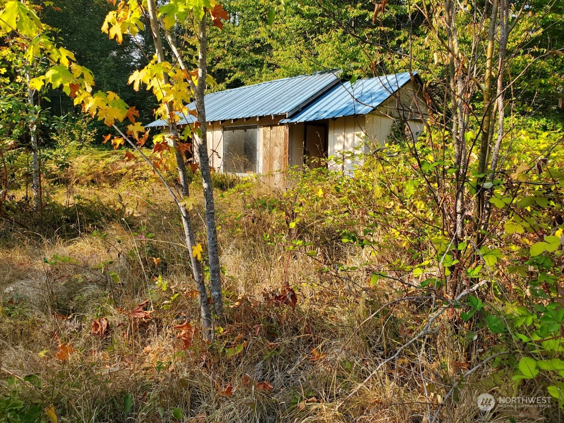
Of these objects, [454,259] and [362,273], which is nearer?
[454,259]

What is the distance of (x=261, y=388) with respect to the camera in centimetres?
230

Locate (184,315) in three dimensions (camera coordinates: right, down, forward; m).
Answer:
(-0.83, 0.88, 3.06)

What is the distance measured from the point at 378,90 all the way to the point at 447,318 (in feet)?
27.4

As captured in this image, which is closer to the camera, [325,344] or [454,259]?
[454,259]

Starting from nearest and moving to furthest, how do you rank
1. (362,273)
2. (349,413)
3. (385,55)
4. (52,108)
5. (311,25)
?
1. (349,413)
2. (385,55)
3. (362,273)
4. (311,25)
5. (52,108)

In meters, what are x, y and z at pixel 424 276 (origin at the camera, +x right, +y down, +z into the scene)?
(1.10, 0.50, 2.77)

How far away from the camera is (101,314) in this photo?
3.18m

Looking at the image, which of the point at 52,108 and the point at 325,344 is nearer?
the point at 325,344

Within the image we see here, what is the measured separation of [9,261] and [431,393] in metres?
4.72

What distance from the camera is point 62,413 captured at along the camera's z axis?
82.6 inches

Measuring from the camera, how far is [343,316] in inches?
112

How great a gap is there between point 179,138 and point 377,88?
27.3 feet

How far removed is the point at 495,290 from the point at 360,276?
1131 millimetres

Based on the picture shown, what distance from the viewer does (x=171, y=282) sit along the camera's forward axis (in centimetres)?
359

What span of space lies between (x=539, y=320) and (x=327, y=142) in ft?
33.9

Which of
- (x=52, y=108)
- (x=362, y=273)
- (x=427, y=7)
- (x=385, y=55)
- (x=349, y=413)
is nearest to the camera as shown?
(x=349, y=413)

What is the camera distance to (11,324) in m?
2.92

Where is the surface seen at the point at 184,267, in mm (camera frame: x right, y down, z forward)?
(-1097, 631, 4031)

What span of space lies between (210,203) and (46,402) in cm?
154

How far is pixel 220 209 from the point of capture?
234 inches

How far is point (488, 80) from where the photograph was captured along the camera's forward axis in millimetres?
2154

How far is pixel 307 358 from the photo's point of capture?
8.55ft
